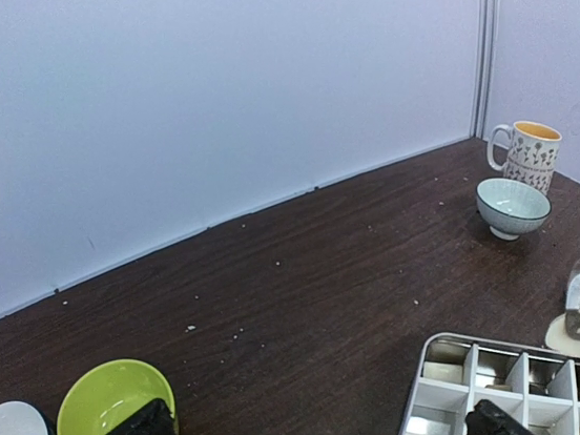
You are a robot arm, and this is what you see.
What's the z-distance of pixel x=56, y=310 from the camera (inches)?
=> 16
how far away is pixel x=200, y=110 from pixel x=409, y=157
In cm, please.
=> 43
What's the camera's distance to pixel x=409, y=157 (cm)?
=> 69
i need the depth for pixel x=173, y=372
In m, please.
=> 0.32
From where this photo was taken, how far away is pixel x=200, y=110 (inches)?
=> 19
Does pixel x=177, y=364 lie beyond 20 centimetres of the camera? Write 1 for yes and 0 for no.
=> 1
